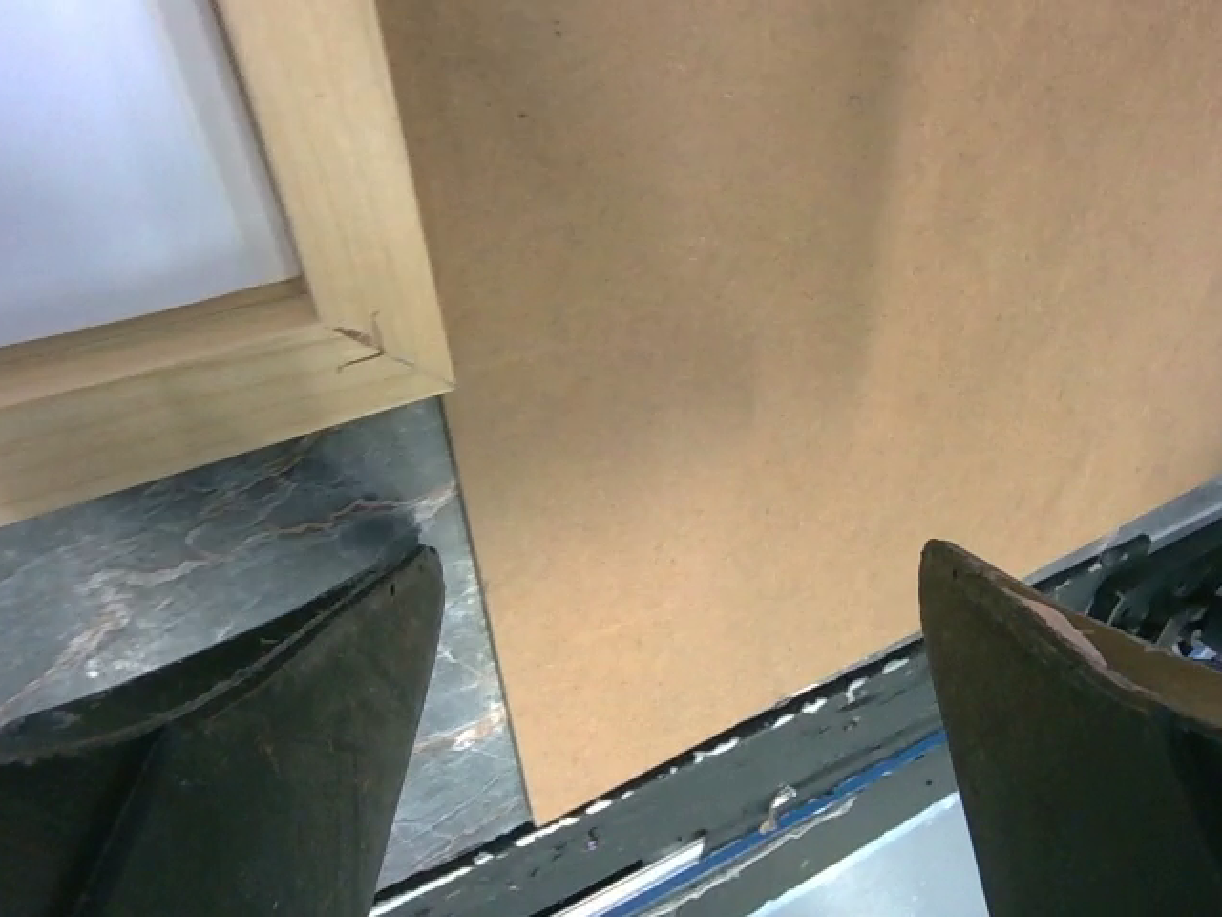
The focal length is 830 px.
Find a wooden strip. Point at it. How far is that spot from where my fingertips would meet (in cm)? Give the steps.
Where the fingertips would meet: at (676, 564), depth ≈ 14.9 cm
Wooden strip: at (306, 42), depth ≈ 9.1 cm
Forward = object depth − fingertip depth = 9.1 − 14.9 = -5.8 cm
Right of the fingertips ≈ -4.0 cm
Down from the fingertips ≈ -6.5 cm
Straight-line distance = √(forward² + right² + down²) = √((-5.8)² + (-4.0)² + (-6.5)²) = 9.6 cm
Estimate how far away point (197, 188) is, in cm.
9.9
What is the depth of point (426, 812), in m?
0.191
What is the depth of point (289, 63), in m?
0.092
